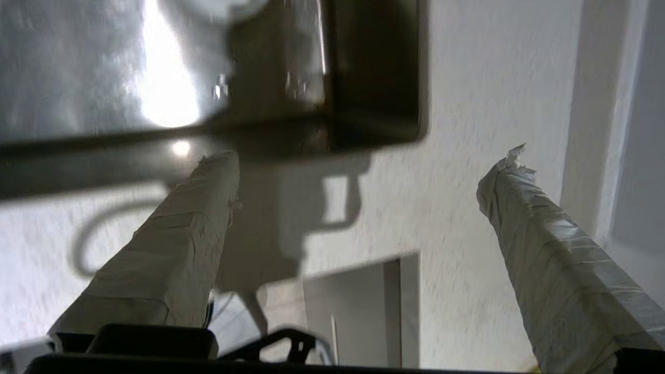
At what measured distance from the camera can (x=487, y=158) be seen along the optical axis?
0.325 m

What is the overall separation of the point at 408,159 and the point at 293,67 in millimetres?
236

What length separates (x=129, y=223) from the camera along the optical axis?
0.813ft

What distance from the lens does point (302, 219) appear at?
28.6 centimetres

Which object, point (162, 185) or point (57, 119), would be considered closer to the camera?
point (162, 185)

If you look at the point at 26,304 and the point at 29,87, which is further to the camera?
the point at 29,87

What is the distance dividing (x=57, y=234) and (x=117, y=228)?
0.121ft

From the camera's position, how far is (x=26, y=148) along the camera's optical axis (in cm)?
38.7

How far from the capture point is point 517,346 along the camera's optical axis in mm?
400

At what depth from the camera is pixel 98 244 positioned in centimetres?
24.4

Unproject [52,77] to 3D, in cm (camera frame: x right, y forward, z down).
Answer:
(-31.3, 38.4, -12.3)

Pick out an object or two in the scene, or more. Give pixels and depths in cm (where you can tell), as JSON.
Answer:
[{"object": "sink", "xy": [145, 74], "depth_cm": 41.1}, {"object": "speckled counter", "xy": [469, 102]}]

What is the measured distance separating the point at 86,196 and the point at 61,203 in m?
0.015

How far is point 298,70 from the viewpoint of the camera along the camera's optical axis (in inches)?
18.11

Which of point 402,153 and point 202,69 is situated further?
point 202,69

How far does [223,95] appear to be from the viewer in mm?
441

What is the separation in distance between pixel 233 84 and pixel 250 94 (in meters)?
0.024

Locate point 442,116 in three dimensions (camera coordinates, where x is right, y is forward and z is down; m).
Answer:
(0.095, 0.301, -0.061)
